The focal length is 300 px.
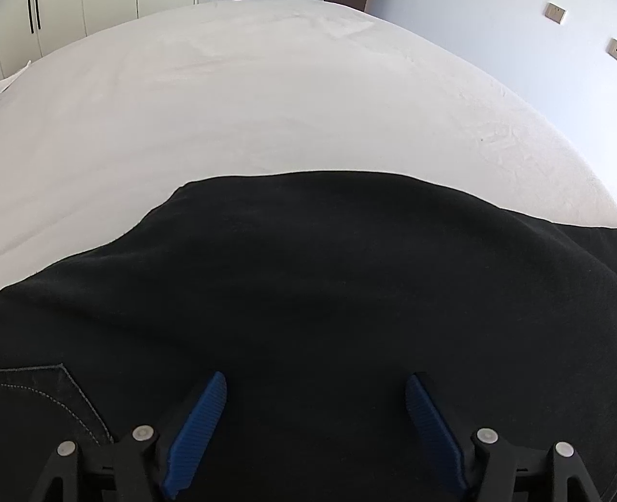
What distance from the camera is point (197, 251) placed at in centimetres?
14.4

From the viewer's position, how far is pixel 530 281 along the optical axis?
0.15 m

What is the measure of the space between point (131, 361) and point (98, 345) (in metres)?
0.02

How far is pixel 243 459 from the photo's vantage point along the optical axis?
10.0cm

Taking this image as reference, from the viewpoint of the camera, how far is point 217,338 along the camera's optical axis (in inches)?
4.99

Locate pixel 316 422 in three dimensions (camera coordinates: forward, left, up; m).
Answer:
(0.109, -0.003, -0.072)

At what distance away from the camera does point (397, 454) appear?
101mm

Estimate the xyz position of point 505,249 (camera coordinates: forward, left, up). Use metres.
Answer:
(0.157, -0.124, 0.004)

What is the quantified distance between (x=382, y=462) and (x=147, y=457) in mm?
95

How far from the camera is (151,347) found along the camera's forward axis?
12.2 centimetres

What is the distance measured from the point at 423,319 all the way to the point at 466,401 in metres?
0.05

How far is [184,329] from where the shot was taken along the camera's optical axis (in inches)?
5.01

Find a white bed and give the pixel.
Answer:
[266, 96]

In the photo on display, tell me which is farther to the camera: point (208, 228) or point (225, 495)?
point (208, 228)

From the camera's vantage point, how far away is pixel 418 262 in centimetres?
14.8

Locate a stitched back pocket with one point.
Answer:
[25,396]

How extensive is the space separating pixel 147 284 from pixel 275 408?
0.09 metres
